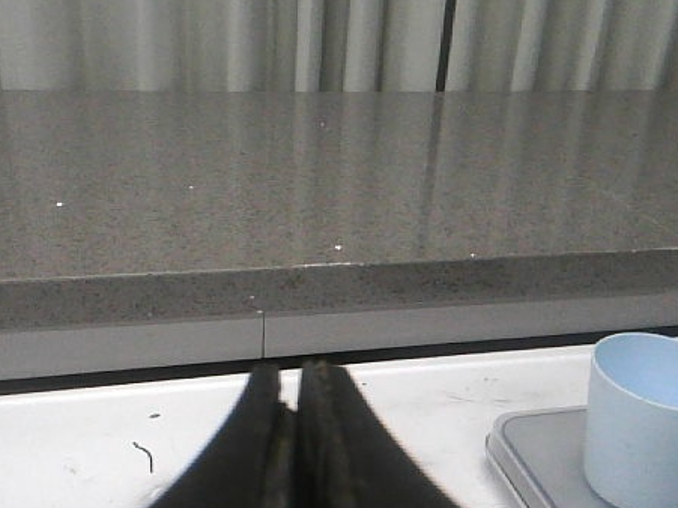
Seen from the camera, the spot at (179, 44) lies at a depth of 111.8cm.
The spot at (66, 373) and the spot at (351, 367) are 22.7cm apart.
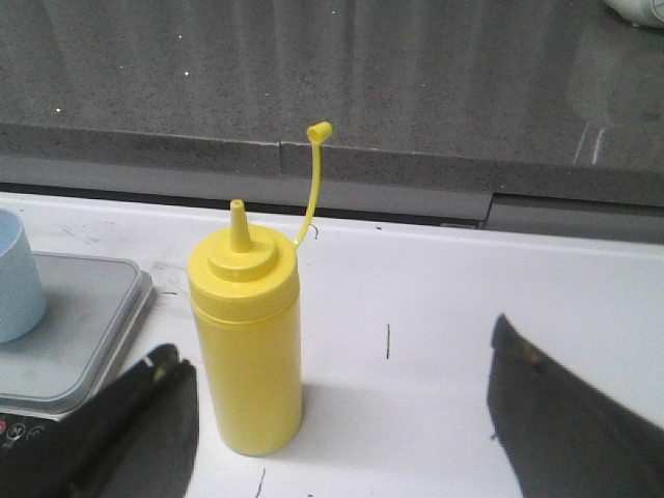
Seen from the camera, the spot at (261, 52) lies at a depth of 69.4cm.
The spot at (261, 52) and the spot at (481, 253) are 40.0cm apart.
